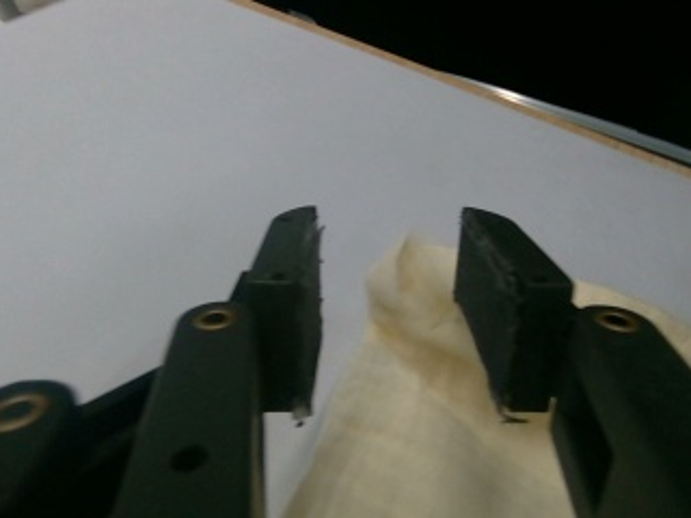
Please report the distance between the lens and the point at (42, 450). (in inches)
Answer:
I'd say 2.0 inches.
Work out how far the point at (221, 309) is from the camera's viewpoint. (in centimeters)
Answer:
The point at (221, 309) sits about 7.8 centimeters away.
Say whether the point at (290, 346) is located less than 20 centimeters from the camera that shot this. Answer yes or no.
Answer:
yes
